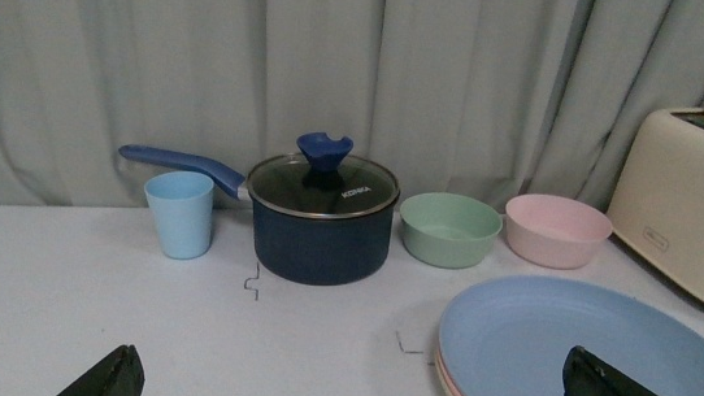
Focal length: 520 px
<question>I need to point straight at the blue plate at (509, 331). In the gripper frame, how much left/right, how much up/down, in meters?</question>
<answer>Shift 0.195 m to the right and 0.249 m down.</answer>
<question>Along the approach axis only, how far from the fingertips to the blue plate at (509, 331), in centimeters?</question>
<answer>Approximately 30.3 cm.</answer>
